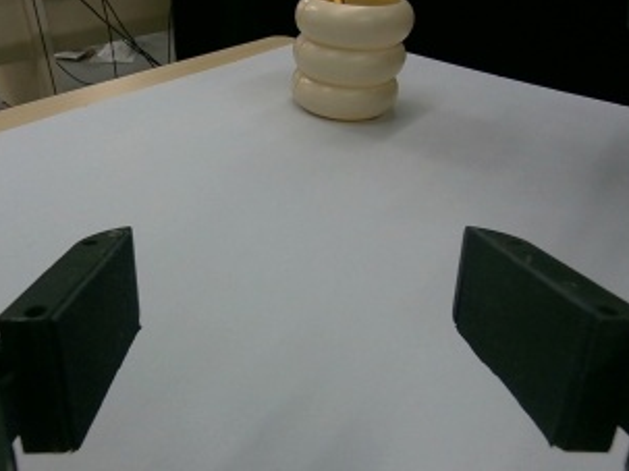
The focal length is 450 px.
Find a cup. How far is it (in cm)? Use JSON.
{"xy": [351, 54], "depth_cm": 38.2}
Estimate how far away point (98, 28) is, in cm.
163.5
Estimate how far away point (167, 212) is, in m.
0.30
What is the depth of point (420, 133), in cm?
42.0
